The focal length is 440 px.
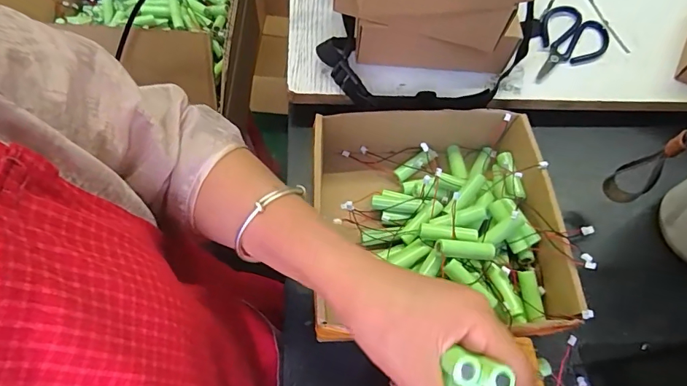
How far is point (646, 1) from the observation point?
0.567 meters

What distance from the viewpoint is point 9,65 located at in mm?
215

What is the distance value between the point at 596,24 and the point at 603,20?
2.1 centimetres

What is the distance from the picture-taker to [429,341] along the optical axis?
0.719 feet

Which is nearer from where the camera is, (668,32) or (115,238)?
(115,238)

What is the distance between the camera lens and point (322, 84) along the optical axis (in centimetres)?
45.5

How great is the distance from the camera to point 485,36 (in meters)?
0.400

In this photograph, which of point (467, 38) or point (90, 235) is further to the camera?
point (467, 38)

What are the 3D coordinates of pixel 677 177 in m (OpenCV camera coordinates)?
(0.337, -0.016, 0.440)

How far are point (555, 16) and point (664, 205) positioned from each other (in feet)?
0.815

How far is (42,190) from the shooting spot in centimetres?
20.6

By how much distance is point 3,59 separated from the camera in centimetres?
21.2

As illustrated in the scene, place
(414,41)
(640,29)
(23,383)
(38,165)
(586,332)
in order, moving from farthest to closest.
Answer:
(640,29)
(414,41)
(586,332)
(38,165)
(23,383)

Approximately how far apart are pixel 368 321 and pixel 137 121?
189 millimetres

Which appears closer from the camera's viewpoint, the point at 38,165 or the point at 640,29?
the point at 38,165

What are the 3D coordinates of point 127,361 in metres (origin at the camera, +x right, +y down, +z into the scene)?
(-0.099, 0.077, 0.200)

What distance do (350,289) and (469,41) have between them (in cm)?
28.7

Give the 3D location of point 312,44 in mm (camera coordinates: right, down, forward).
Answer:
(-34, -163, 480)

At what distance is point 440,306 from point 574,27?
445mm

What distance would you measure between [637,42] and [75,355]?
62.0 centimetres

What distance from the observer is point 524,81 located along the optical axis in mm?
482

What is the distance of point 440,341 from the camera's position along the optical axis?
219mm

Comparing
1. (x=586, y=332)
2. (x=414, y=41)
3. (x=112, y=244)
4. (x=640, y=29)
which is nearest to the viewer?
(x=112, y=244)
